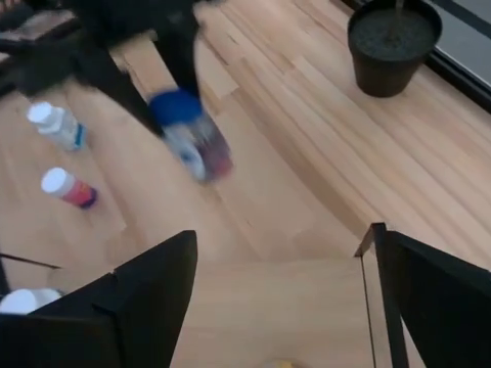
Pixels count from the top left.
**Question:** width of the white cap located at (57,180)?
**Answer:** Close to 4.2 centimetres.

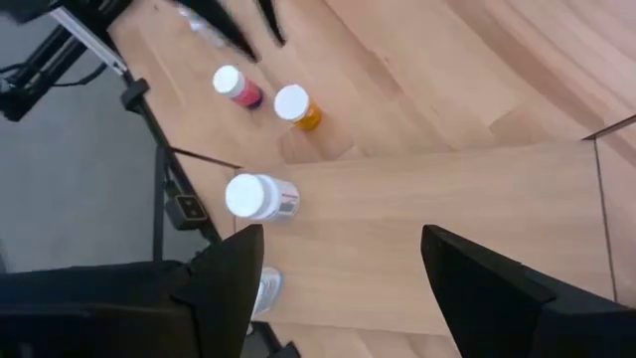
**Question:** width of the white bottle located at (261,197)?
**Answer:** Close to 4.9 centimetres.

